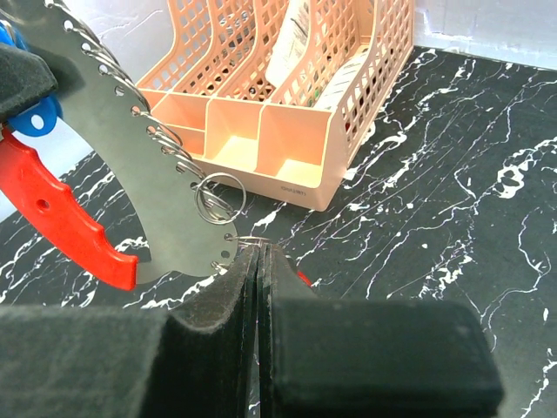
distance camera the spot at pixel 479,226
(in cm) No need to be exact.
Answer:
~32 centimeters
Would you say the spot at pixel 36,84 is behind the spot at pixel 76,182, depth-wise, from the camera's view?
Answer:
Nope
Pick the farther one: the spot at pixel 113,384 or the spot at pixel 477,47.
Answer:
The spot at pixel 477,47
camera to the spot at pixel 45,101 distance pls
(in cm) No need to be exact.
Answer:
~14 centimeters
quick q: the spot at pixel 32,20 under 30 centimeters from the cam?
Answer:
Yep
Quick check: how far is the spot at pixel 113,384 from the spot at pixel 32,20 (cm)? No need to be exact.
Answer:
~16 centimeters
